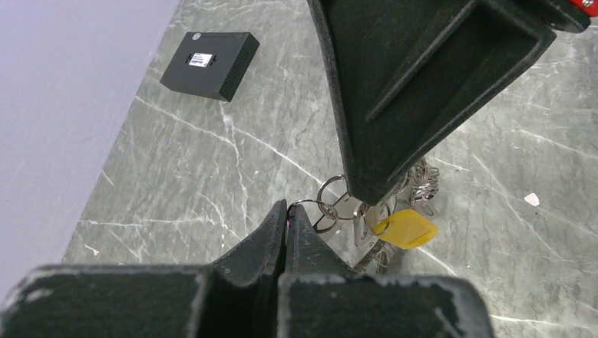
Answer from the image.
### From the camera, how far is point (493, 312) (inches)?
9.1 inches.

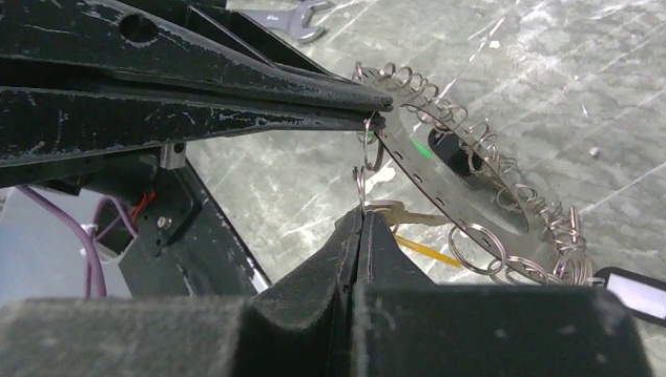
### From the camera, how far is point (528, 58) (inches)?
11.9 inches.

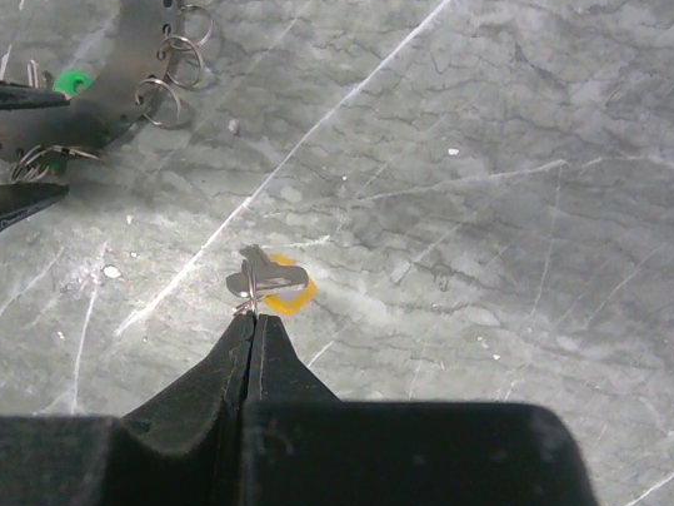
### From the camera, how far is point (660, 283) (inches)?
9.9 inches.

